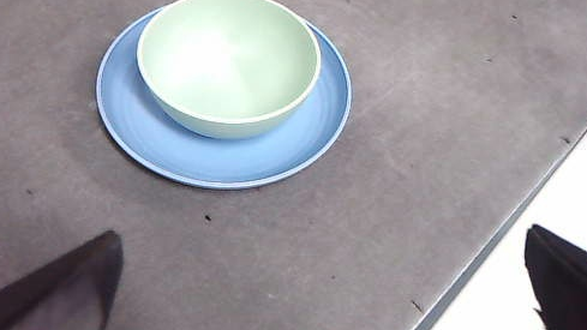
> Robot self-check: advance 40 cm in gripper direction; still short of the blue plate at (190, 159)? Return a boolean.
False
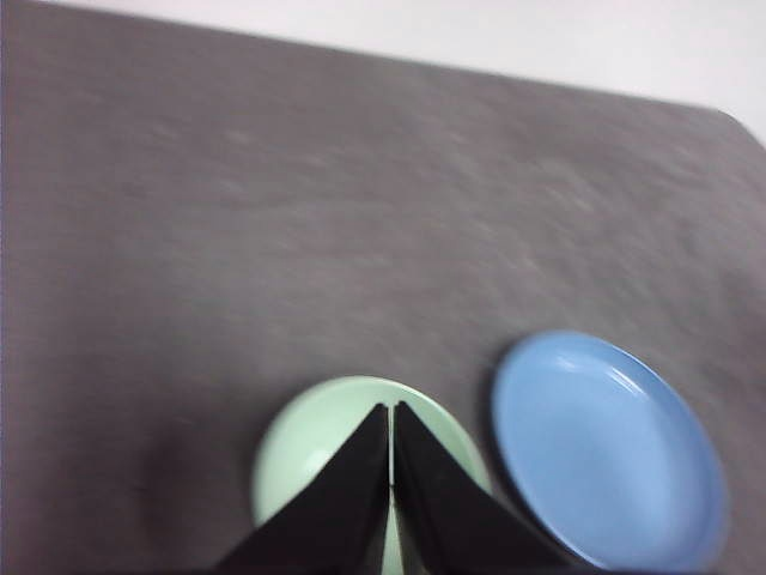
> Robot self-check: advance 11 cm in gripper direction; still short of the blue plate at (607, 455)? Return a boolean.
True
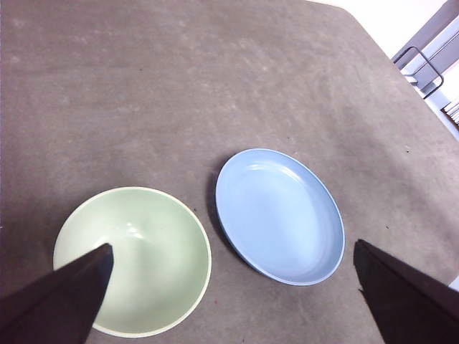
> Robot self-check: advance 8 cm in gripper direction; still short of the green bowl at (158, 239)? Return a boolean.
True
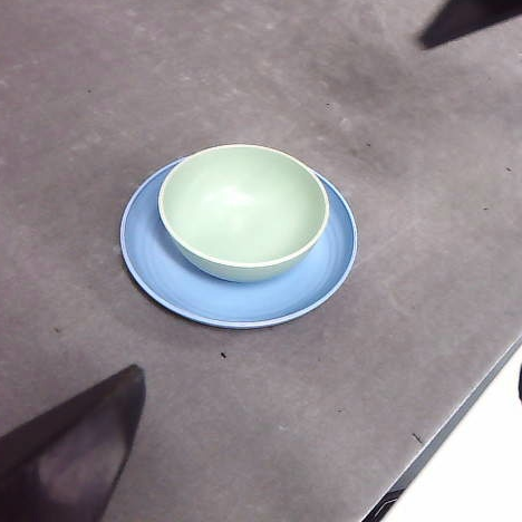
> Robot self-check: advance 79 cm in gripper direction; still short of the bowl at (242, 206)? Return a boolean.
False
